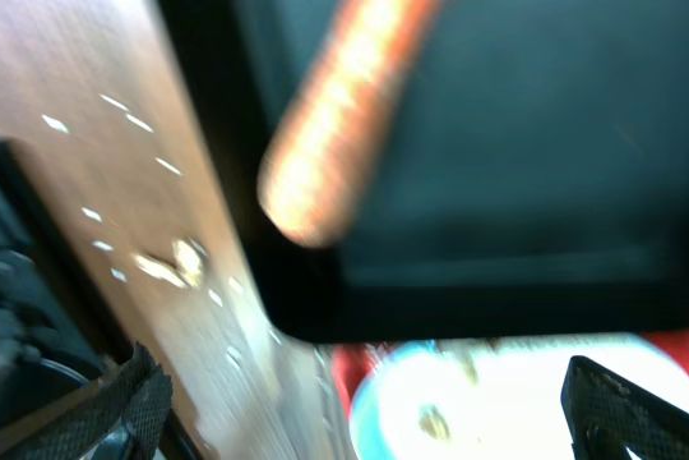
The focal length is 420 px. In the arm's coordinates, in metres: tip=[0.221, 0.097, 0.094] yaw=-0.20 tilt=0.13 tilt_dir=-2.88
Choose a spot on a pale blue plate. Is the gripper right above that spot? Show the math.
Pale blue plate: at (504, 409)
Spot straight below the gripper: (392, 191)
Error right in the picture ≈ 0.072 m
Error up in the picture ≈ -0.134 m
Picture right, in the arm's axes = (cos(yaw), sin(yaw)) = (cos(-0.20), sin(-0.20)) = (0.980, -0.199)
Picture up, in the arm's axes = (-sin(yaw), cos(yaw)) = (0.199, 0.980)
Move = error right × picture right + error up × picture up = 0.072 × (0.980, -0.199) + (-0.134) × (0.199, 0.980) = (0.044, -0.146) m
New position = tip + move = (0.221, 0.097) + (0.044, -0.146) = (0.265, -0.049) m
Length of the move = √(0.044² + (-0.146)²) = 0.152 m
Lined up (within 0.02 m)? 0.152 ≥ 0.02, so no
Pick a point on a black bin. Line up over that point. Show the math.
Black bin: at (530, 192)
Spot straight below the gripper: (392, 191)
Error right in the picture ≈ 0.060 m
Error up in the picture ≈ 0.003 m
Picture right, in the arm's axes = (cos(yaw), sin(yaw)) = (cos(-0.20), sin(-0.20)) = (0.980, -0.199)
Picture up, in the arm's axes = (-sin(yaw), cos(yaw)) = (0.199, 0.980)
Move = error right × picture right + error up × picture up = 0.060 × (0.980, -0.199) + 0.003 × (0.199, 0.980) = (0.059, -0.009) m
New position = tip + move = (0.221, 0.097) + (0.059, -0.009) = (0.280, 0.088) m
Length of the move = √(0.059² + (-0.009)²) = 0.060 m
Lined up before moving (within 0.02 m)? 0.060 ≥ 0.02, so no
